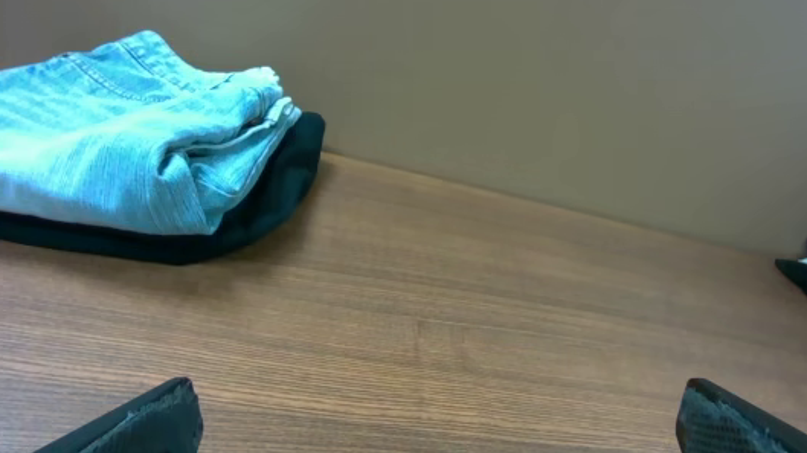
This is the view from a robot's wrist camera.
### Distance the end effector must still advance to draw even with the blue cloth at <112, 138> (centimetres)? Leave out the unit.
22.1

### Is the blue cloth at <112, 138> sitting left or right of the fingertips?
left

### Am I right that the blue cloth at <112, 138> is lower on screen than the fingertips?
no

